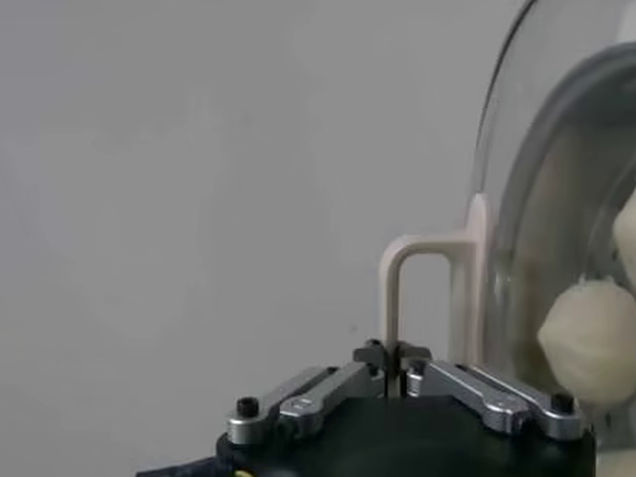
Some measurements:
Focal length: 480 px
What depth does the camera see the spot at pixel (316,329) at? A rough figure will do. 0.55 meters
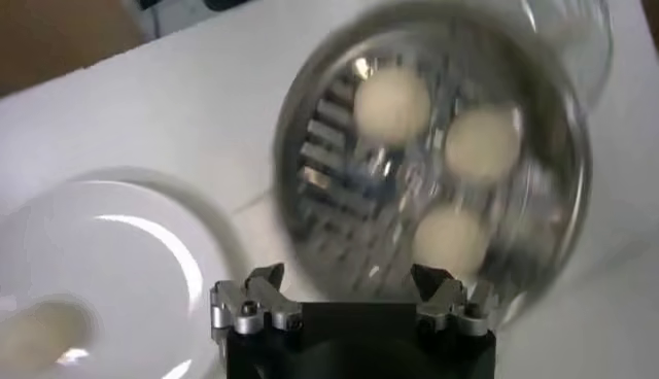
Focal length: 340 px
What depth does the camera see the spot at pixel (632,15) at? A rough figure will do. 0.57 meters
